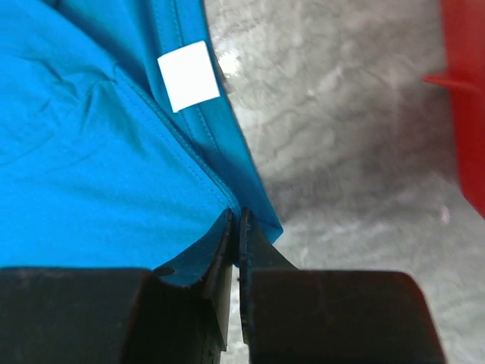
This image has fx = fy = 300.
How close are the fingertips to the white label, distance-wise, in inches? 2.9 in
